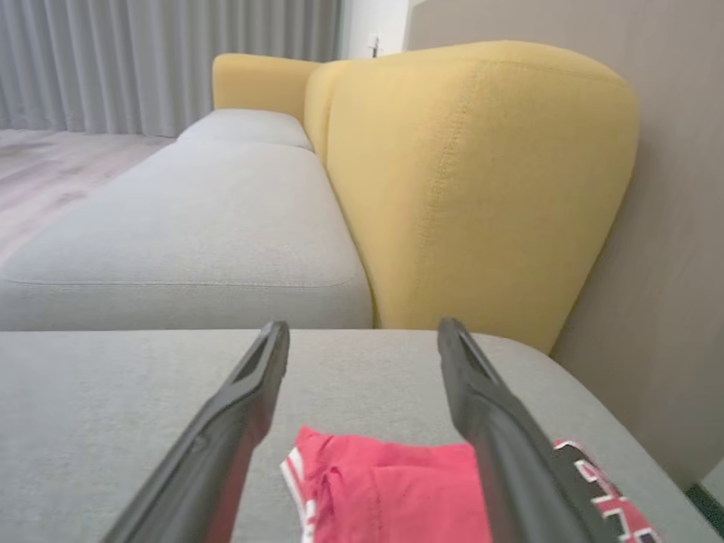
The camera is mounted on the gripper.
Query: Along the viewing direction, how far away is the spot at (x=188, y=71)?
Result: Approx. 3.14 m
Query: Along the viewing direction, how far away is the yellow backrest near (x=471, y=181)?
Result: Approx. 0.47 m
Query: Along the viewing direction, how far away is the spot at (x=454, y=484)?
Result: Approx. 0.19 m
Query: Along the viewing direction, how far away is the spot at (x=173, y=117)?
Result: Approx. 3.25 m
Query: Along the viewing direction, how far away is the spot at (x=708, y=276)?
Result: Approx. 0.43 m
